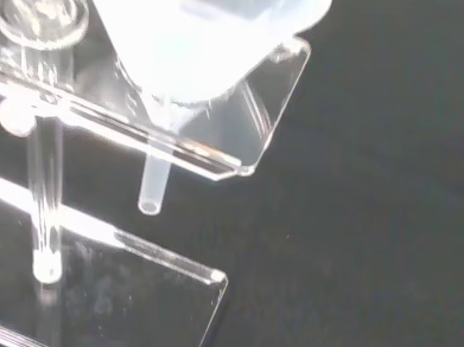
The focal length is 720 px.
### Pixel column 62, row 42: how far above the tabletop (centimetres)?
Roughly 18.7 centimetres.

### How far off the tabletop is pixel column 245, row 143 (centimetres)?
Roughly 18.7 centimetres.

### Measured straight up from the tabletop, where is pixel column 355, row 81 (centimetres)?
Roughly 0.0 centimetres.

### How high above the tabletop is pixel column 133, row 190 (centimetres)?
Roughly 0.0 centimetres.

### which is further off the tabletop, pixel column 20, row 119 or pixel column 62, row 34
Pixel column 62, row 34.

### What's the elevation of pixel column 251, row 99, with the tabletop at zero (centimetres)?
Roughly 18.6 centimetres.

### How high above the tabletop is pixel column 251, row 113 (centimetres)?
Roughly 18.6 centimetres.

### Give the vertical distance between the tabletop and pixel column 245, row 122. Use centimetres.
Roughly 18.6 centimetres.

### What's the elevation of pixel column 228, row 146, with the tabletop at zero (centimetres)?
Roughly 18.7 centimetres.

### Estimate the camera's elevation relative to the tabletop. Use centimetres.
Roughly 37.3 centimetres.

